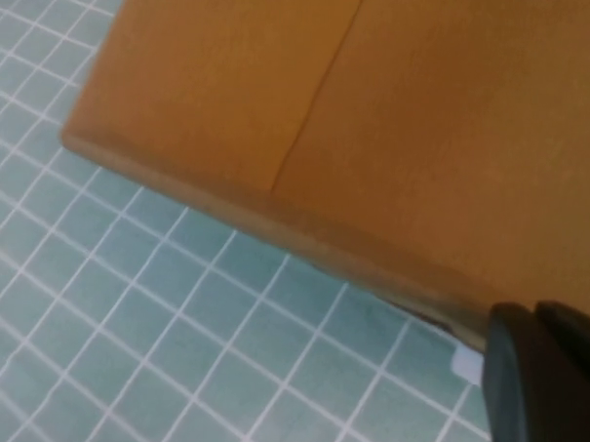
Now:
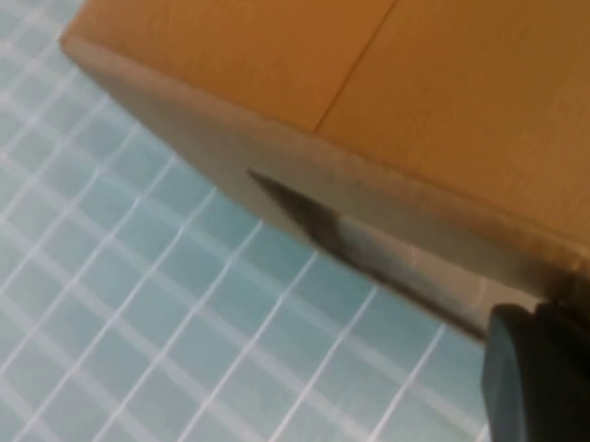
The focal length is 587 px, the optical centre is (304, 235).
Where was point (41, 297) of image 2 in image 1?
[72, 251]
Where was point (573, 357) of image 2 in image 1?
on the gripper
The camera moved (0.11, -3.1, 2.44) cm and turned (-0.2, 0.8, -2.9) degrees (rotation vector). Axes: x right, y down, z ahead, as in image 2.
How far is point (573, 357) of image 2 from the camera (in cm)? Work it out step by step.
Same point in image 1: it moves with the camera, so can't triangulate
Depth ≈ 9.2 cm
